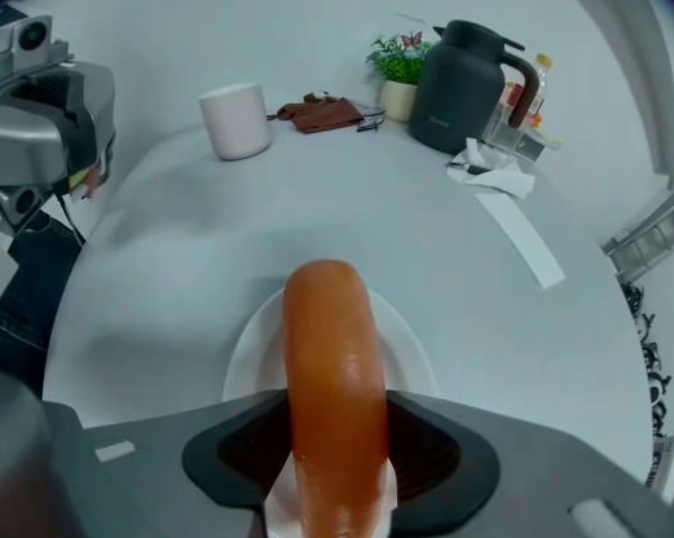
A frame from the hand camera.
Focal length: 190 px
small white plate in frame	yes
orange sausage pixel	(333, 384)
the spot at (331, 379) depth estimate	7.3 cm
